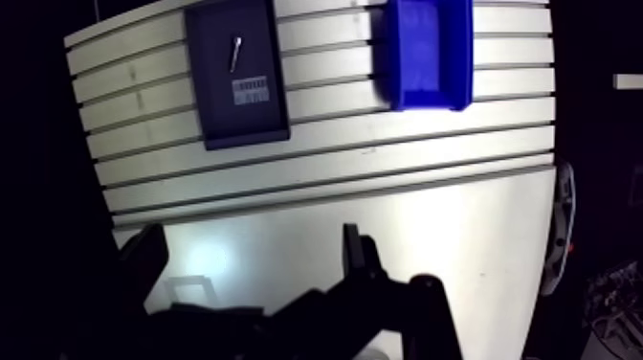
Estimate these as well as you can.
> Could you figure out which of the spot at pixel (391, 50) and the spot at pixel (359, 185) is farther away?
spot at pixel (359, 185)
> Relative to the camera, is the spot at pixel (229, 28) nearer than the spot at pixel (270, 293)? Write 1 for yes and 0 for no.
1
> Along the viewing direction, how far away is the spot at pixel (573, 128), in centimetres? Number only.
146.8
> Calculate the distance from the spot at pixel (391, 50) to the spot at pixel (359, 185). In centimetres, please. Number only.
21.2
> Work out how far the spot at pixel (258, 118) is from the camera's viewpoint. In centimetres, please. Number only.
52.0
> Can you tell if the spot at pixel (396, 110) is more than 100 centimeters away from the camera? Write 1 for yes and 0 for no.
0
